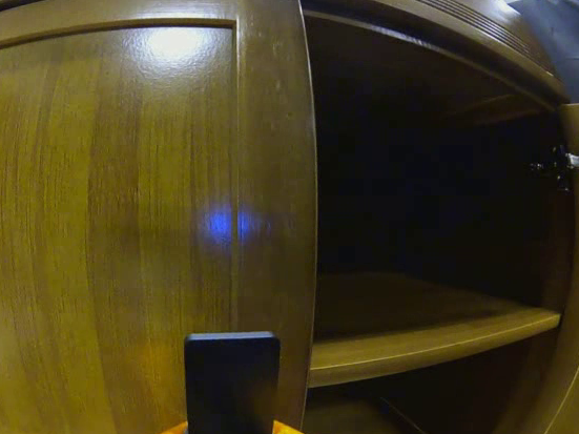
3D distance between the surface at [7, 190] and the surface at [138, 172] = 2in
depth to the surface at [263, 287] = 5in
the surface at [7, 190] depth from viewpoint = 4in
deeper object, the surface at [488, 222] vs the surface at [117, 391] = The surface at [488, 222]
sensor-to-surface at [156, 36] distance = 4in
